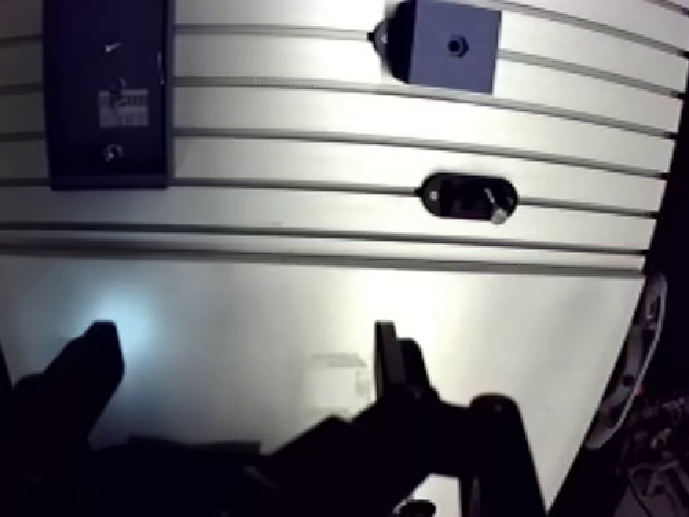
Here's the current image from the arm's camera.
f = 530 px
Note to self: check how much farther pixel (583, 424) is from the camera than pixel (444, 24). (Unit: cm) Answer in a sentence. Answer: Measured from the camera, pixel (583, 424) sits behind pixel (444, 24) by 27.9 centimetres.
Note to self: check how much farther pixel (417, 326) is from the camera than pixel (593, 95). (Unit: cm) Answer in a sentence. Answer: Measured from the camera, pixel (417, 326) sits behind pixel (593, 95) by 8.5 centimetres.
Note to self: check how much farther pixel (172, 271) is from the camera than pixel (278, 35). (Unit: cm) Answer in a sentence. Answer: Measured from the camera, pixel (172, 271) sits behind pixel (278, 35) by 6.9 centimetres.
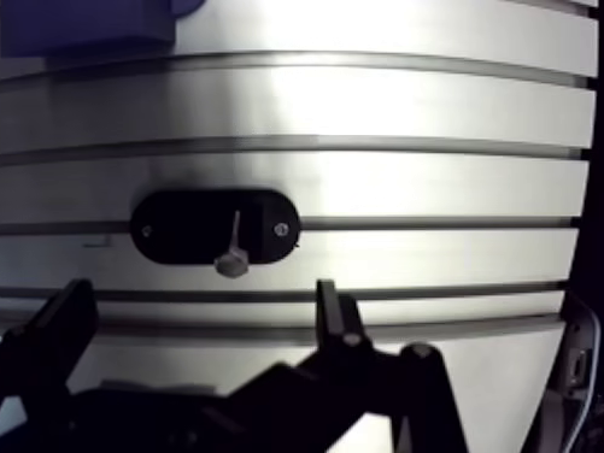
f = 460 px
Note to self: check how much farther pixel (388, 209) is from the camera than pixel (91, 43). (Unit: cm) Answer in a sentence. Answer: Measured from the camera, pixel (388, 209) sits behind pixel (91, 43) by 9.9 centimetres.
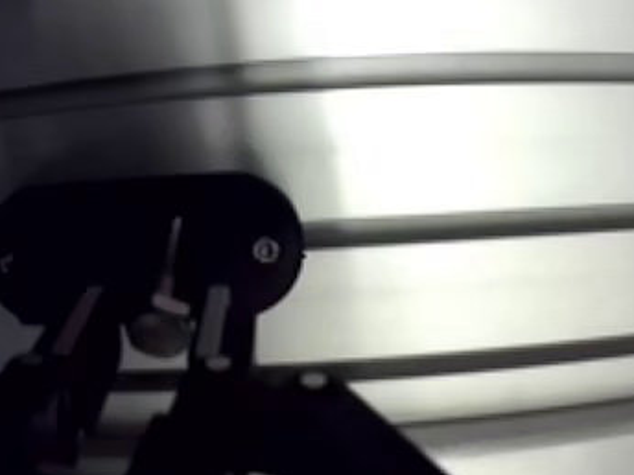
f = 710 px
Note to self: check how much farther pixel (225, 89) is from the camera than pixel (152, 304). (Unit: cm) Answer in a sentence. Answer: Measured from the camera, pixel (225, 89) sits behind pixel (152, 304) by 3.7 centimetres.
